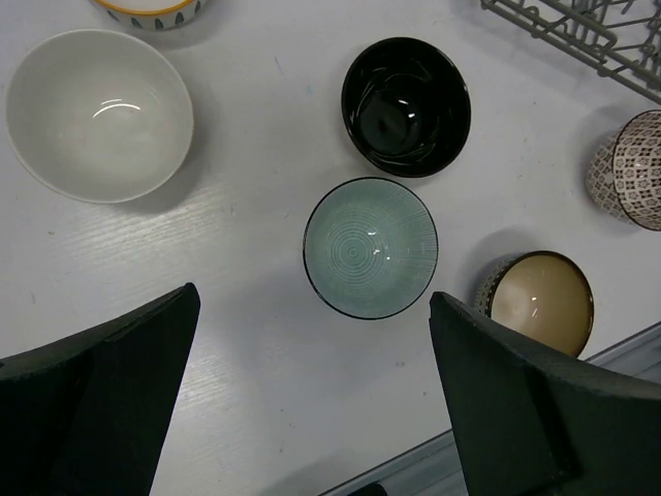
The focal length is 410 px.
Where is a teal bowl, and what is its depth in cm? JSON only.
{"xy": [370, 240], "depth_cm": 35.9}
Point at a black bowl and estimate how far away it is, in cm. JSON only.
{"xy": [405, 92], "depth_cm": 36.2}
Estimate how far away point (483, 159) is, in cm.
40.8
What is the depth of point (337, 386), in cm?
37.3
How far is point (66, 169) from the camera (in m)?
0.28
